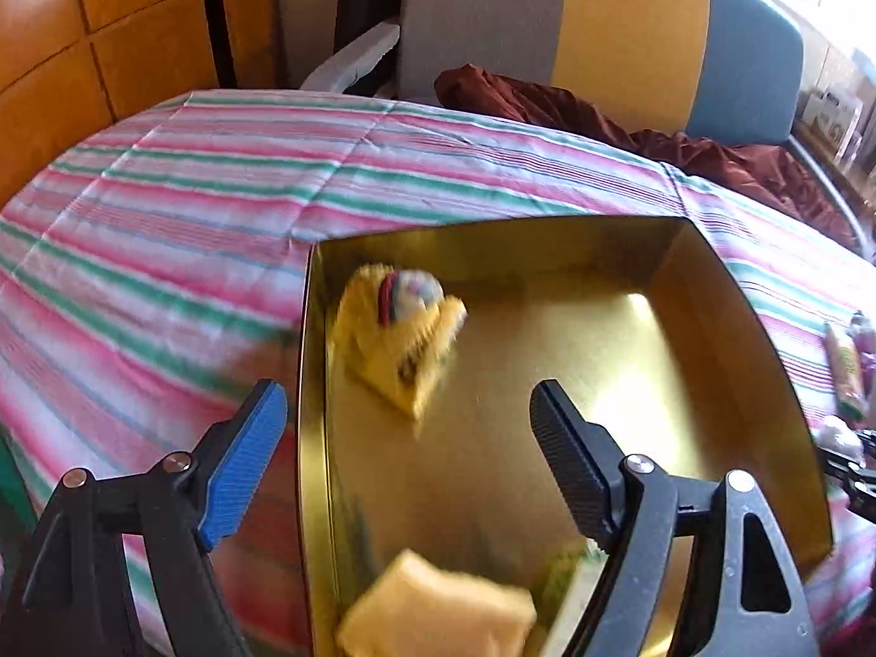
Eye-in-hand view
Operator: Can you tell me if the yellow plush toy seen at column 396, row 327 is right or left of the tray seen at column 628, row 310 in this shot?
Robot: left
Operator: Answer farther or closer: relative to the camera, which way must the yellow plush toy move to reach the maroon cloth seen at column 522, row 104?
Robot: farther
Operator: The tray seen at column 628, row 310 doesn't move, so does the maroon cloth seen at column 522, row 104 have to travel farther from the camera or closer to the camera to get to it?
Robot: closer
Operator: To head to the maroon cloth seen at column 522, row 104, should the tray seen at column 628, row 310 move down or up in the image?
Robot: up
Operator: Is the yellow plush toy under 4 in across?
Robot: yes
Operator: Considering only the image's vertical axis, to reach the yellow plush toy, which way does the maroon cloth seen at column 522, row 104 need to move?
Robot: down
